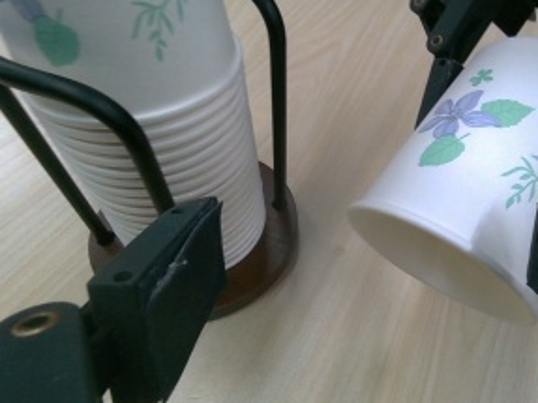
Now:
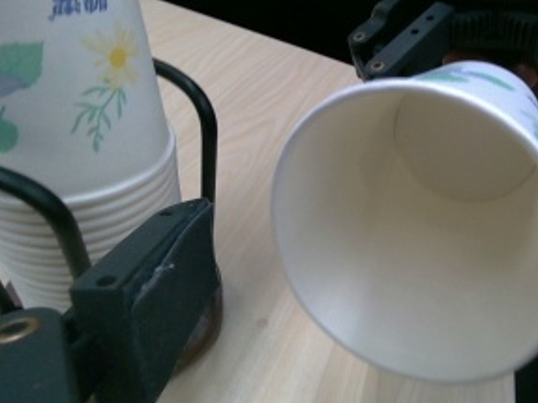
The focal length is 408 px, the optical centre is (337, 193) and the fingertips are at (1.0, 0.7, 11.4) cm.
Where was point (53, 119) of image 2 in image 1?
[111, 21]
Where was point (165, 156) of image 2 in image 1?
[233, 70]
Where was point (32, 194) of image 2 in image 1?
[103, 109]
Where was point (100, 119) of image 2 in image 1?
[160, 21]
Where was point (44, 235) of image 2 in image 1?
[120, 156]
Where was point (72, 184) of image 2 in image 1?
[140, 98]
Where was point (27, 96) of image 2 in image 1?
out of view
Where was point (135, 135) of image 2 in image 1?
[199, 42]
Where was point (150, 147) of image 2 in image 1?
[216, 57]
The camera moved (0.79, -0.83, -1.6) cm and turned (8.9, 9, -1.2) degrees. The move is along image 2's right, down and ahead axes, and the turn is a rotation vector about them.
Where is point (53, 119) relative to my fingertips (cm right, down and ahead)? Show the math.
Same point in image 1: (111, 21)
Lens distortion: small
With the camera's turn undone = (111, 21) rotated by (-8.9, -9, 1.2) degrees = (38, 73)
Parallax in y = 73 - 119 = -46 px
Pixels from centre = 73 - 193 = -120 px
Depth = (focal length × move down - pixels from centre × move ahead) / parallax = (408 × (-0.83) - (-120) × (-1.6)) / (-46) = (-338.64 - 192) / (-46) = -530.64 / (-46) = 11.5 cm
Right of the camera = (x - centre x) × depth / focal length = (53 - 337) × 11.5 / 408 = -8.0 cm
Down from the camera = (y - centre y) × depth / focal length = (119 - 193) × 11.5 / 408 = -2.1 cm
From the fingertips = (right, down, depth) - fingertips = (-8.0, -2.1, 11.5) - (1.0, 0.7, 11.4) = (-9.0, -2.8, 0.1) cm
Would the fingertips close on that exact spot? no
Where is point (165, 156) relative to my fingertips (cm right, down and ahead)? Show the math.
Same point in image 1: (233, 70)
Lens distortion: small
With the camera's turn undone = (233, 70) rotated by (-8.9, -9, 1.2) degrees = (168, 129)
Parallax in y = 129 - 156 = -27 px
Pixels from centre = 129 - 193 = -64 px
Depth = (focal length × move down - pixels from centre × move ahead) / parallax = (408 × (-0.83) - (-64) × (-1.6)) / (-27) = (-338.64 - 102.4) / (-27) = -441.04 / (-27) = 16.3 cm
Right of the camera = (x - centre x) × depth / focal length = (165 - 337) × 16.3 / 408 = -6.9 cm
Down from the camera = (y - centre y) × depth / focal length = (156 - 193) × 16.3 / 408 = -1.5 cm
From the fingertips = (right, down, depth) - fingertips = (-6.9, -1.5, 16.3) - (1.0, 0.7, 11.4) = (-7.9, -2.2, 4.9) cm
Would the fingertips close on that exact spot? no
